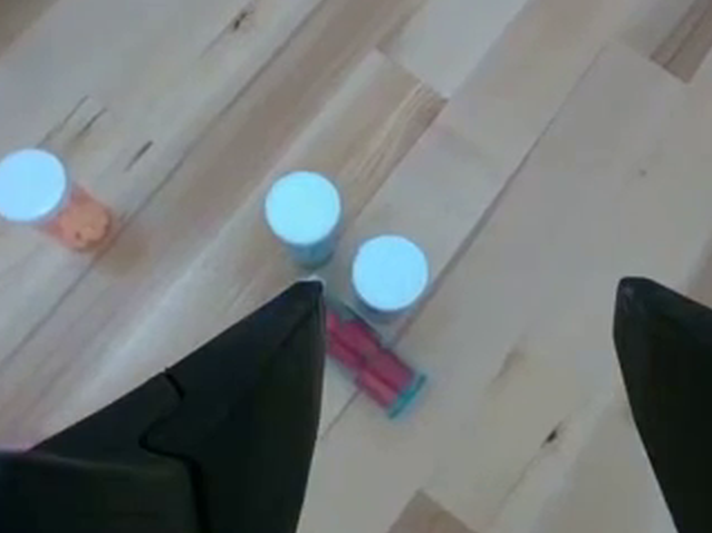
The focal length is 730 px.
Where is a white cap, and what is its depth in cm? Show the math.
Location: (27, 183)
Edge pixels: (26, 150), (26, 221)
Span in pixels = 221 - 150 = 71 px
Actual span ≈ 2.6 cm
Depth = focal length × actual span / span in pixels = 730 × 2.6 / 71 = 26.7 cm
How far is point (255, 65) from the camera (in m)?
0.338
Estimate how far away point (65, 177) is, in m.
0.252
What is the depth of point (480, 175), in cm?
33.2
